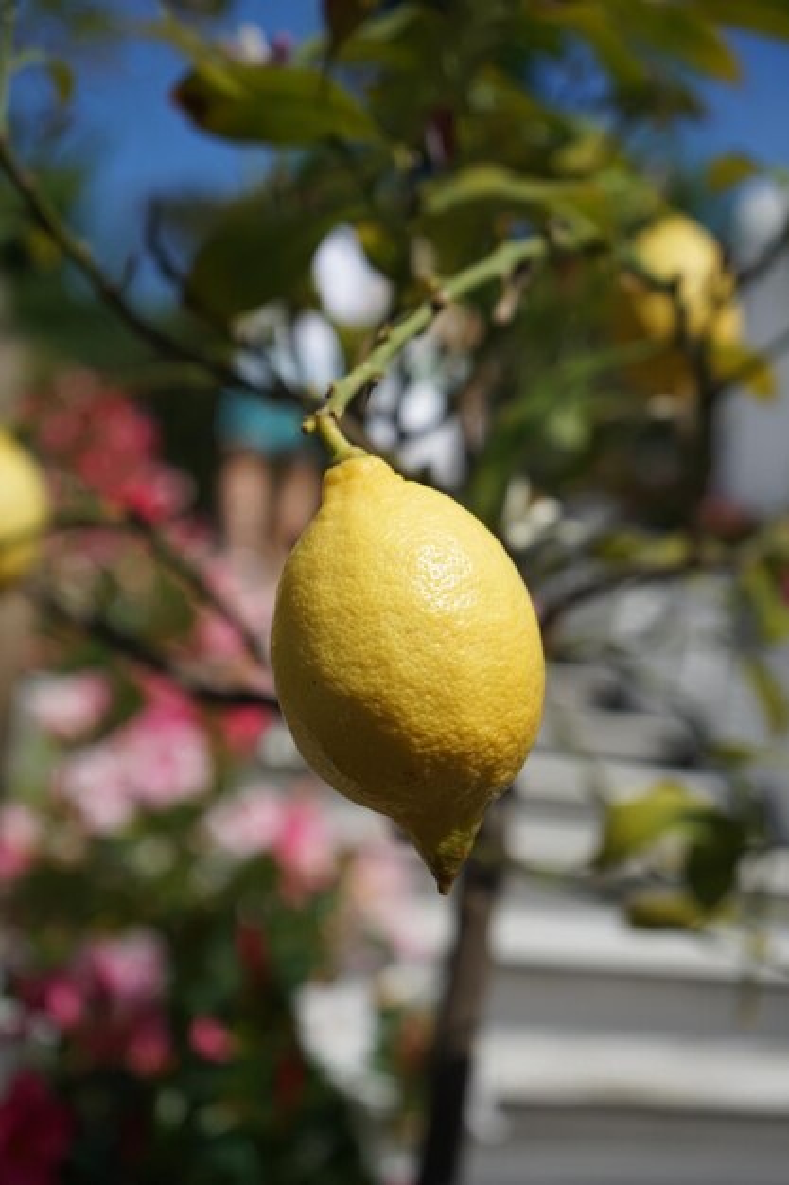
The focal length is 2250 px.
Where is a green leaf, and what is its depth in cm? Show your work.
Location: (545, 195)
Edges: (426, 188), (655, 201)
Apparent size = √((655 - 426)² + (201 - 188)²) = 229 px
Real size ≈ 6.2 cm
Depth = focal length × real size / apparent size = 2250 × 6.2 / 229 = 60.9 cm
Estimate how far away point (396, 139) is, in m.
0.608
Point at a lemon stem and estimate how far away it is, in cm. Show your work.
Location: (445, 296)
Edges: (305, 428), (585, 228)
Apparent size = √((585 - 305)² + (428 - 228)²) = 344 px
Real size ≈ 7.7 cm
Depth = focal length × real size / apparent size = 2250 × 7.7 / 344 = 50.4 cm
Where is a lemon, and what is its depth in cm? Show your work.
Location: (409, 657)
Edges: (360, 457), (447, 888)
Apparent size = √((447 - 360)² + (888 - 457)²) = 440 px
Real size ≈ 9.2 cm
Depth = focal length × real size / apparent size = 2250 × 9.2 / 440 = 47.0 cm
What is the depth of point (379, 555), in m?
0.473
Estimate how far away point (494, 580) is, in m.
0.474
